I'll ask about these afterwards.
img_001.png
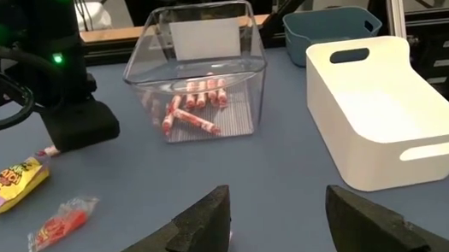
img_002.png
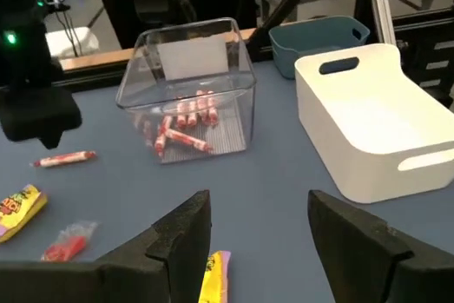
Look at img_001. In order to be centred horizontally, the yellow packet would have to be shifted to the right.
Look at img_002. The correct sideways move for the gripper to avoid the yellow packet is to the right.
